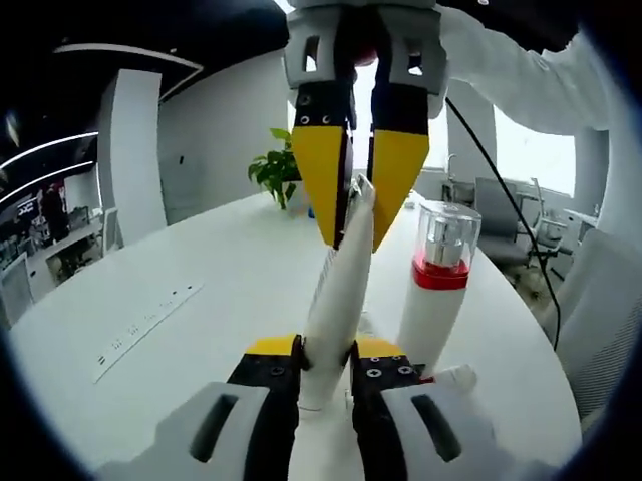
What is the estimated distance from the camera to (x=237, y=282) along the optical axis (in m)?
0.359

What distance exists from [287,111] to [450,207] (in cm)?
258.2

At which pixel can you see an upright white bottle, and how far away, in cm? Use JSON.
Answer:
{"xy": [441, 291], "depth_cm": 11.4}

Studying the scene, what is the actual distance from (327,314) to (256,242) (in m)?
0.506

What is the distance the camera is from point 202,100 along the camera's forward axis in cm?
226.2

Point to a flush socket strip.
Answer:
(145,326)

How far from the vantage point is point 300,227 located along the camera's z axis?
656mm

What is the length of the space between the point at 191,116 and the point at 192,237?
9.950 ft

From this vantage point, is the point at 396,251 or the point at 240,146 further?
the point at 240,146

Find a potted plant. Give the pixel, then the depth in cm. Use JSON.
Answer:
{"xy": [276, 171], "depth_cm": 79.4}

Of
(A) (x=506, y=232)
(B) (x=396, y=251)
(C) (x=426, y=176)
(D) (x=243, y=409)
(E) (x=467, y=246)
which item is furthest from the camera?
(C) (x=426, y=176)

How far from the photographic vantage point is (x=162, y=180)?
9.181 ft

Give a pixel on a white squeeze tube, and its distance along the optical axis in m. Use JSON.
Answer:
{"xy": [336, 291], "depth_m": 0.078}

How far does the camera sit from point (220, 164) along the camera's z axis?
2.517m

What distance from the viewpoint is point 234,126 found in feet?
7.599

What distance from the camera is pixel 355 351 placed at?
9.0 cm

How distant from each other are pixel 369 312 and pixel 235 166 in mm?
2739

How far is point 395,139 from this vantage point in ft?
0.220

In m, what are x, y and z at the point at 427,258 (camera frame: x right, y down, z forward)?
(0.065, 0.011, 0.122)

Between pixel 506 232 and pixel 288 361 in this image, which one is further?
pixel 506 232

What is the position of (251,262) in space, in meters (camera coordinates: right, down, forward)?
(-0.159, 0.048, 0.438)

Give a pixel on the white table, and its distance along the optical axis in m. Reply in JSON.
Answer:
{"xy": [202, 291], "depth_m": 0.327}
